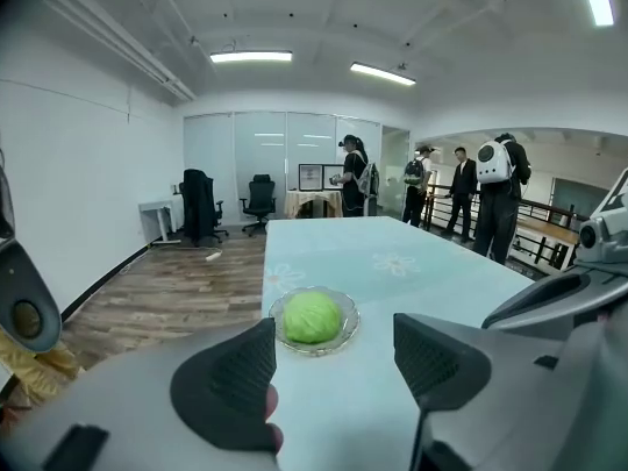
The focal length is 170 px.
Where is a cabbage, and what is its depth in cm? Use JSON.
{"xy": [312, 318], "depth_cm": 26.0}
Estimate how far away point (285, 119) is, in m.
3.15
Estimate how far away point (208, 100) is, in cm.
256.1
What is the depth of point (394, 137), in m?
4.14
